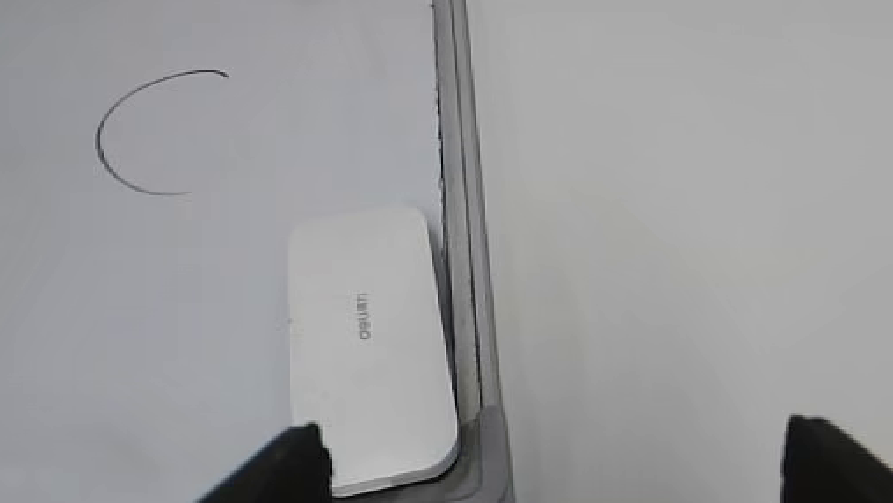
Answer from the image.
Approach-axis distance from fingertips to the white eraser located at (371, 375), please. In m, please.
0.173 m

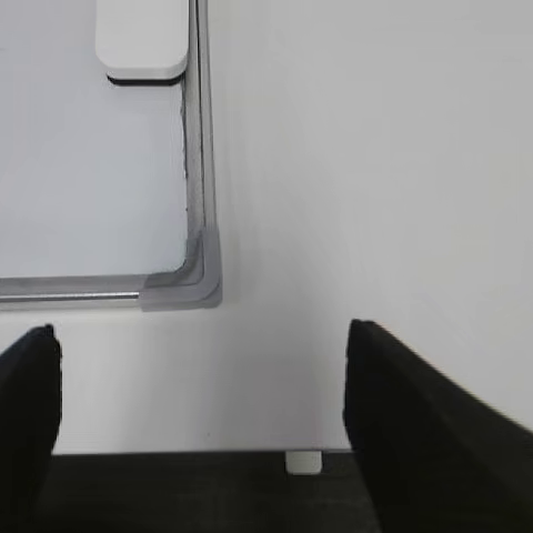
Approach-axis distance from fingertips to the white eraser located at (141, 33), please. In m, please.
0.286 m

